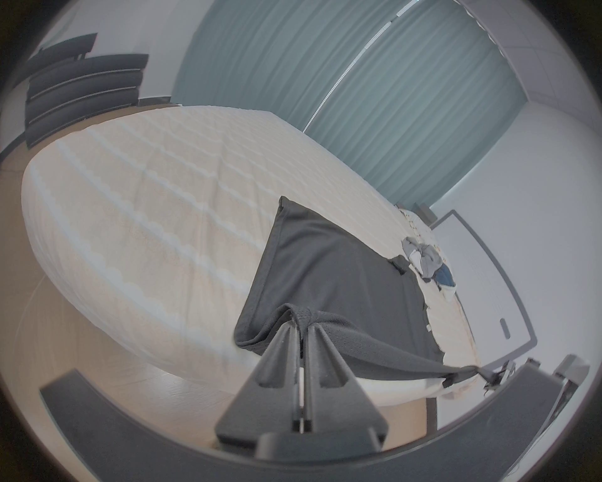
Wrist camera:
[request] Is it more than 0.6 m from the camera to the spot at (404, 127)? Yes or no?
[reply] yes
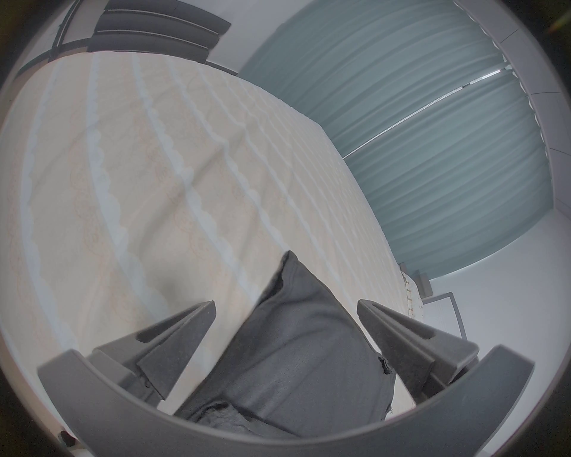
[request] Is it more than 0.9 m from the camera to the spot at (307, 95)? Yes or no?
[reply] yes
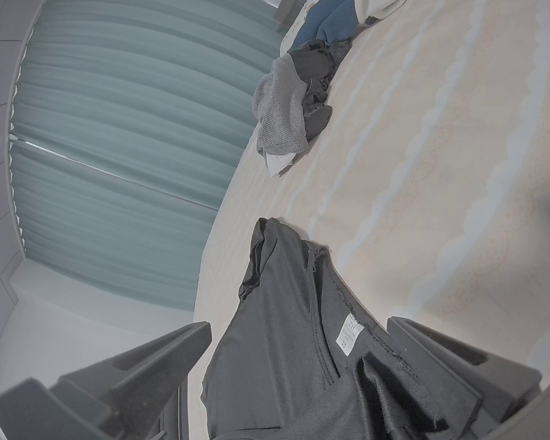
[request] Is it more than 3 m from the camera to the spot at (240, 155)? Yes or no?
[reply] no
